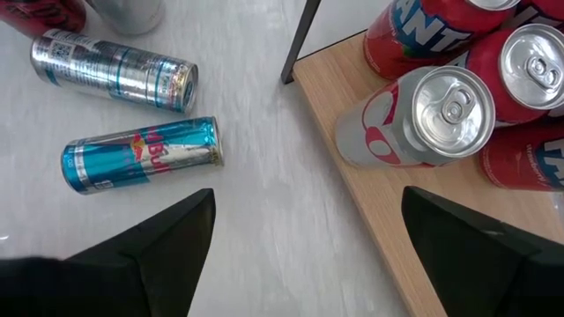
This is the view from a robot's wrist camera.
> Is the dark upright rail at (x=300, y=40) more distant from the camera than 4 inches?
yes
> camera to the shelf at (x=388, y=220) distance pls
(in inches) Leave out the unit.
11.2
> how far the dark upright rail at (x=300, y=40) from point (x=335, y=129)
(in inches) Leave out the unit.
3.7
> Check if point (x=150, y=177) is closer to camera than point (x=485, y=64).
no
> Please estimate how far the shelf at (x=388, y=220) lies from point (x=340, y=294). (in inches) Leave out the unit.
4.1
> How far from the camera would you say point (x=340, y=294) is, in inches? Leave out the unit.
12.5
